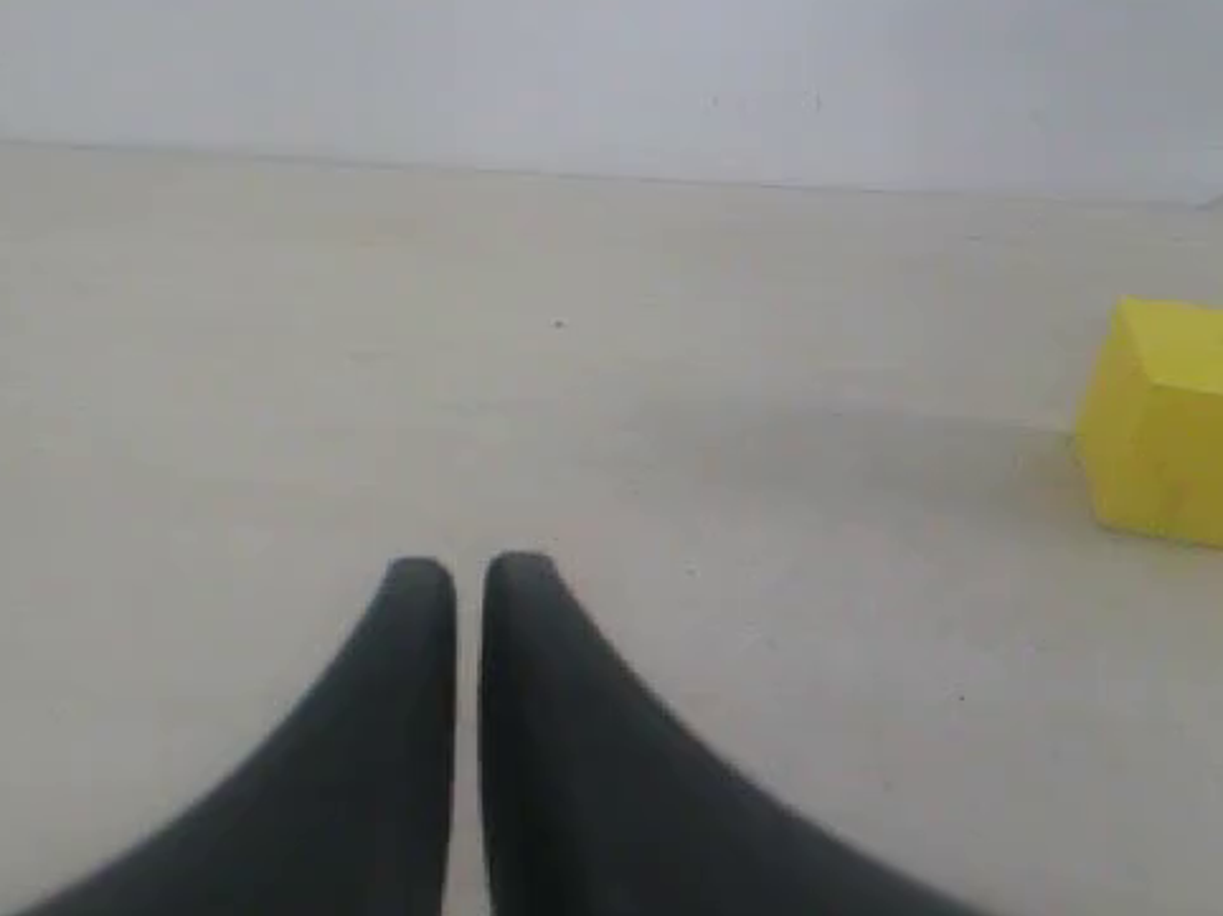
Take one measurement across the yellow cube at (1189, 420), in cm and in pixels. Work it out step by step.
True size ≈ 8.4 cm
Endpoints: (1176, 539), (1202, 304)
Apparent size = sqrt((1202 - 1176)^2 + (539 - 304)^2) = 236 px
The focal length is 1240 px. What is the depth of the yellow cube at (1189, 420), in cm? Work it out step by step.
Depth = focal length * true size / apparent size = 1240 * 8.4 / 236 = 44.1 cm
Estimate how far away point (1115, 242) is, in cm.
64.7
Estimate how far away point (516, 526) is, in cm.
43.0
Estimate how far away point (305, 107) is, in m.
0.685
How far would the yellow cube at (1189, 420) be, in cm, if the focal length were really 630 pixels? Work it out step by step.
Depth = focal length * true size / apparent size = 630 * 8.4 / 236 = 22.4 cm
